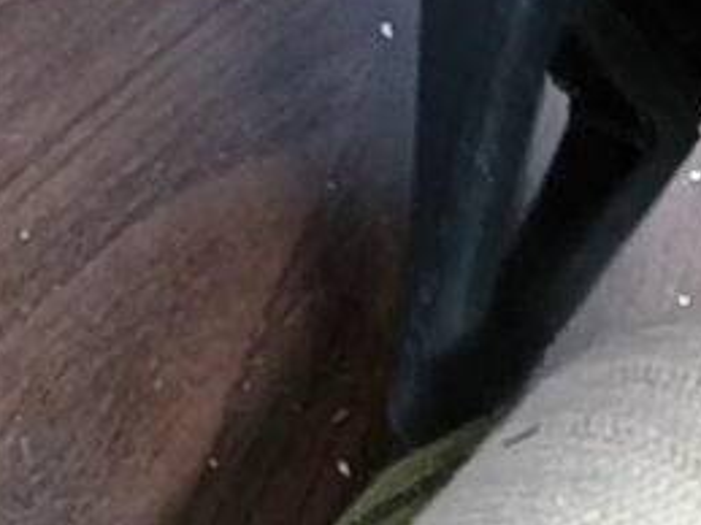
Question: At what distance from the camera does the surface at (198, 155) appear? I need it in centimeters. Return JSON.
Answer: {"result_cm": 12.5}

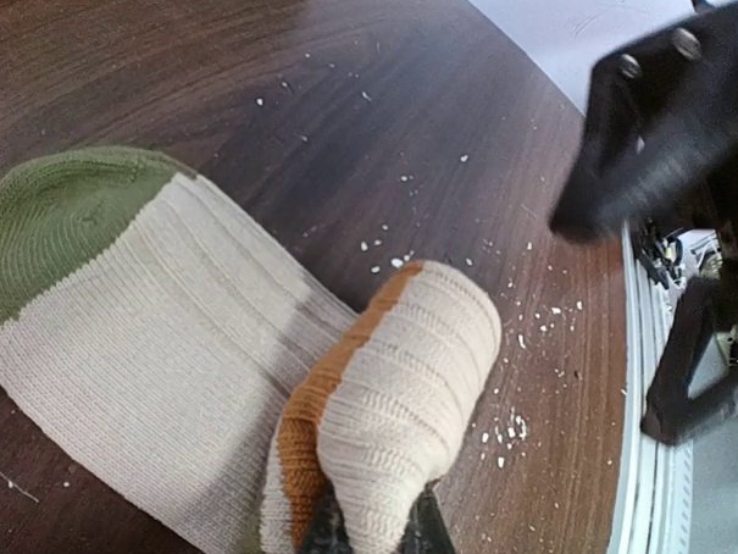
Question: At what distance from the camera does the surface at (112, 367) appear? I need it in centimeters. Return JSON.
Answer: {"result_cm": 8.7}

